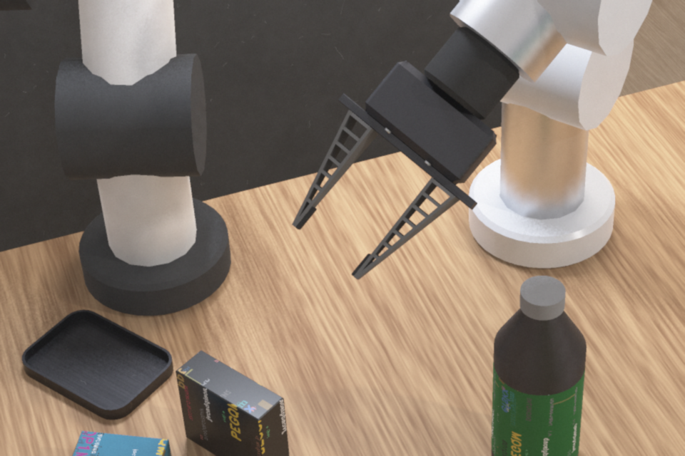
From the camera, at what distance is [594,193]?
1.324 metres

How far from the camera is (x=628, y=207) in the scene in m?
1.362

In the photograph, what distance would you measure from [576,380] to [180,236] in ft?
1.216

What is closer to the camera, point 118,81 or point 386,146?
point 118,81

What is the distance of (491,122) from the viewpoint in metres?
1.936

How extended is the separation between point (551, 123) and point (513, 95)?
4.1 centimetres

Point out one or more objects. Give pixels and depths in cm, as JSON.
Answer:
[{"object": "box", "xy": [230, 410], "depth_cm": 111.1}]

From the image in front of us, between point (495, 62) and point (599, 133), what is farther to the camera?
point (599, 133)

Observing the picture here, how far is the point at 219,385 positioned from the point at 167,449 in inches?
2.65

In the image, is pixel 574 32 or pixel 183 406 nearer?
pixel 574 32

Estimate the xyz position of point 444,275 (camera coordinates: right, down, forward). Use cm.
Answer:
(8.5, 4.0, 130.5)

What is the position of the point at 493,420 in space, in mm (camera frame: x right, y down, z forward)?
(107, 137, 1114)

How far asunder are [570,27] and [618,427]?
1.105 ft

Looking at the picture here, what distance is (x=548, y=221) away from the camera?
1.298 meters

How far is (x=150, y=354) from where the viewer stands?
1245 mm

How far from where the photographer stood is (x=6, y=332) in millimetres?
1277

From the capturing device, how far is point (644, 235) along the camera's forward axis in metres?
1.333

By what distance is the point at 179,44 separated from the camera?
67.52 inches
